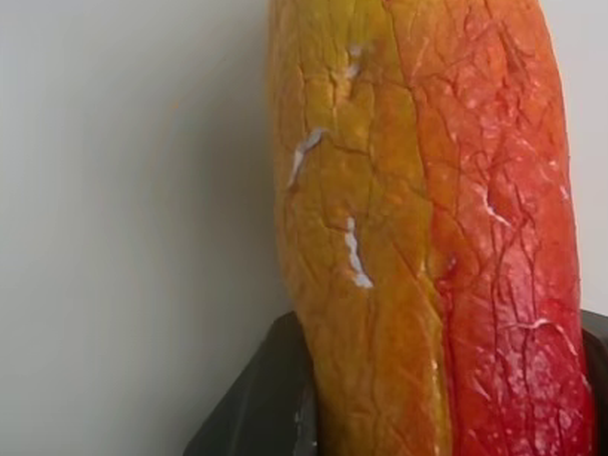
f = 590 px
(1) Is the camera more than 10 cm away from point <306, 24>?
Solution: No.
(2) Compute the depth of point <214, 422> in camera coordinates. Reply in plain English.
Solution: From where the picture was taken, point <214, 422> is about 6.5 cm away.
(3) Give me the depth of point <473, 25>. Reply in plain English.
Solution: The estimated depth of point <473, 25> from the camera is 7.1 cm.
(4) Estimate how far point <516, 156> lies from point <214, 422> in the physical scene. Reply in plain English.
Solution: Straight-line distance, point <214, 422> to point <516, 156>: 4.6 cm.
